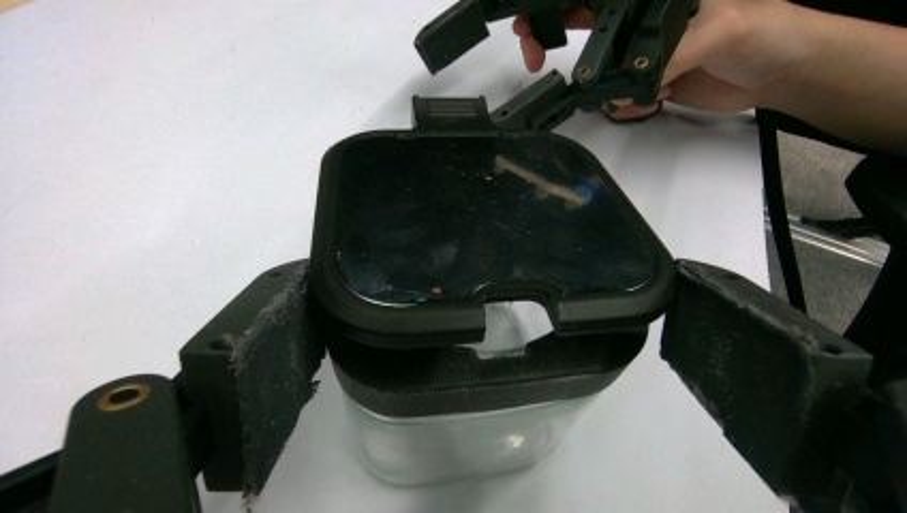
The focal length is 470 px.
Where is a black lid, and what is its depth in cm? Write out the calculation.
Pixel: (473, 219)
Edges: (313, 239), (657, 239)
Size in the image = 657 - 313 = 344 px
True size: about 6.9 cm
Depth = focal length * true size / size in the image = 470 * 6.9 / 344 = 9.4 cm
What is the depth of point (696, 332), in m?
0.089
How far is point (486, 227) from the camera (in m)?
0.092
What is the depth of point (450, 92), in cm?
30.4
